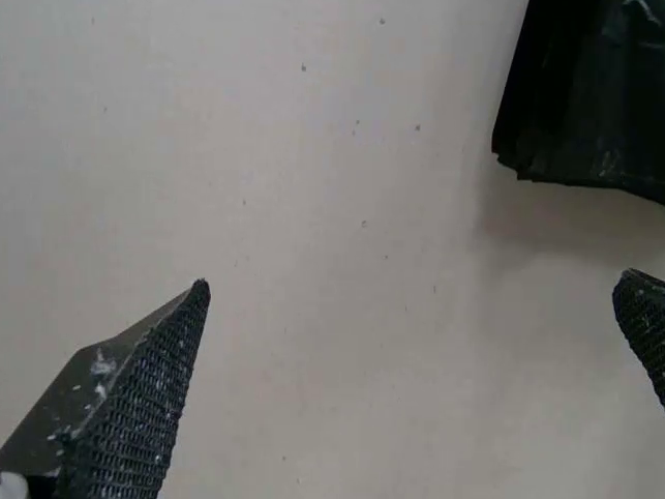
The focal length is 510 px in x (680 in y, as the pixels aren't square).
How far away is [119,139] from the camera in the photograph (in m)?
0.447

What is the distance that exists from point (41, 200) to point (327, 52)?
26.8cm

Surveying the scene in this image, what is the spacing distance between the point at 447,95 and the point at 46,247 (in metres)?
0.373

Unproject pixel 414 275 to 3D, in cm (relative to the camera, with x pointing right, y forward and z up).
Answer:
(8.0, 48.2, -1.9)

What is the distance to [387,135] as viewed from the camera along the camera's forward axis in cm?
45.0

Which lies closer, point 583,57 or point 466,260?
point 583,57

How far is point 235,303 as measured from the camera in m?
0.484

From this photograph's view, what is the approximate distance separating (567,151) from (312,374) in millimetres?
281

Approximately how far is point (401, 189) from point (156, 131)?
219 millimetres

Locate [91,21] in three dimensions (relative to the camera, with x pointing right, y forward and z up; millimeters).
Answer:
(-196, 426, 140)

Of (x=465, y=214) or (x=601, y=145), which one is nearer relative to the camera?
(x=601, y=145)

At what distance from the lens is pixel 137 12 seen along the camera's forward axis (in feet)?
1.395

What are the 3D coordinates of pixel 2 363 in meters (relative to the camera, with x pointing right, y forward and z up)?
(-0.307, 0.491, -0.080)

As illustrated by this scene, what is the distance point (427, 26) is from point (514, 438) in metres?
0.333

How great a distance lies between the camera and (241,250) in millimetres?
472

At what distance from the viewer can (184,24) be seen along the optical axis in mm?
427

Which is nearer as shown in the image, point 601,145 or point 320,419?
point 601,145

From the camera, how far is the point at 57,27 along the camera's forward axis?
0.427m

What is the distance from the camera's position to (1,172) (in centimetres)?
45.2

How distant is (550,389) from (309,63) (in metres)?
0.350

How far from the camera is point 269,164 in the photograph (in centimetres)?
45.5
